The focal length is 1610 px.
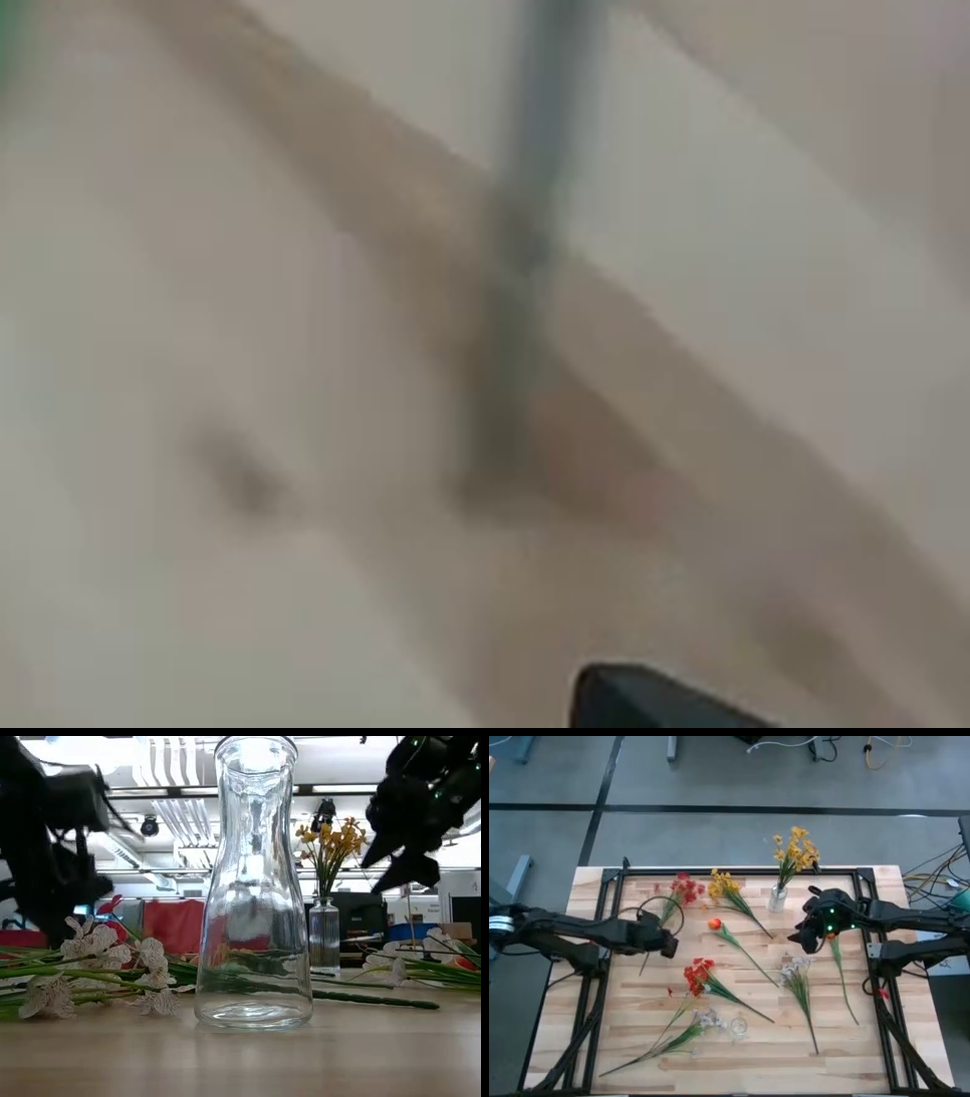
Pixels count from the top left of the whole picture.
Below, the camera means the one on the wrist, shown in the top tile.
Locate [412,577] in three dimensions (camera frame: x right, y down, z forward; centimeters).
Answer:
(-1.1, 3.2, 24.4)

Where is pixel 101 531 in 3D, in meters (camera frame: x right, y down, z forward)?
(-0.061, 0.027, 0.254)

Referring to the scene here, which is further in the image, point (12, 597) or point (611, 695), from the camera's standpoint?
point (12, 597)

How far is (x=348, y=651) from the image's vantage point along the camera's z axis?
241 mm

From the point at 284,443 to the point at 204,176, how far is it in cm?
5.1

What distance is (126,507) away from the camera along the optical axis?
25.5cm

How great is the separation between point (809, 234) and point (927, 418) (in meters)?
0.03

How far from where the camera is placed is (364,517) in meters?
0.25

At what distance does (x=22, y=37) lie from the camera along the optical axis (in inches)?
11.44

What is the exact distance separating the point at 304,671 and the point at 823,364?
0.280 ft

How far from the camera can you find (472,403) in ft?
0.82

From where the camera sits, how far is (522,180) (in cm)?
26.3

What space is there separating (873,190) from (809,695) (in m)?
0.07

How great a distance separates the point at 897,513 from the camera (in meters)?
0.24

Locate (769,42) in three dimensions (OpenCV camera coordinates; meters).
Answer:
(0.040, -0.048, 0.264)

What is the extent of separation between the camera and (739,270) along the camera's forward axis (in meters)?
0.25

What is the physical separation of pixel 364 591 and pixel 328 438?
2.5 centimetres

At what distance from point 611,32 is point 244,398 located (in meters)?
0.08

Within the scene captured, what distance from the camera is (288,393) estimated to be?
0.843ft

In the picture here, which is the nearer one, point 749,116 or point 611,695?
point 611,695
